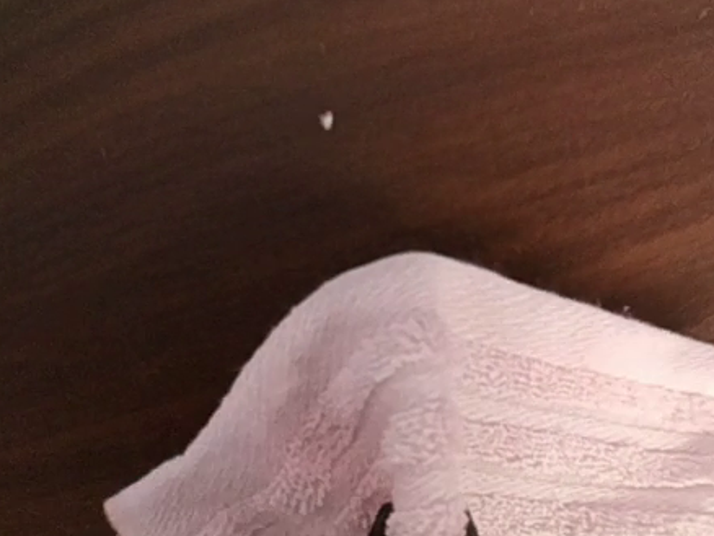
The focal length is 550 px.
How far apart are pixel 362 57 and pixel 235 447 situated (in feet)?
0.334

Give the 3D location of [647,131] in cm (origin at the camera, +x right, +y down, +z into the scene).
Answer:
(8.5, -4.0, 14.1)

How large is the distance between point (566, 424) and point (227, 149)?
106 millimetres

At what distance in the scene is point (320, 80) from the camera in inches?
5.37

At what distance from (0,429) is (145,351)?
48mm

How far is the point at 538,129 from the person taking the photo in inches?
5.46

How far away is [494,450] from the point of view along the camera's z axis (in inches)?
4.56

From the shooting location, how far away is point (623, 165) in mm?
139

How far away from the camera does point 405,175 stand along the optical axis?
0.134 m

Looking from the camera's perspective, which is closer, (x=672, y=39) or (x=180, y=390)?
(x=180, y=390)

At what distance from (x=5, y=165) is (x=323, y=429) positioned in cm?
10.9

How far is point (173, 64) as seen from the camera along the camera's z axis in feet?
0.442

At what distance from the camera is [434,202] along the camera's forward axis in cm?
13.4

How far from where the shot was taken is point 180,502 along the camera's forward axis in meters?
0.115

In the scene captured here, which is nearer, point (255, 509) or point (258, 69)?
point (255, 509)

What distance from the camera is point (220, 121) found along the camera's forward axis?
13.3 cm

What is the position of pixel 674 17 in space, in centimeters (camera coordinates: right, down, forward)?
(10.5, -8.5, 14.9)

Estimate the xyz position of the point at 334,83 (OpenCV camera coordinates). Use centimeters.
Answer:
(-0.6, -4.7, 13.7)

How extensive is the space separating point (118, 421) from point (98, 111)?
7.9cm

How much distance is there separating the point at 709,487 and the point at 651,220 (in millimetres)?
77
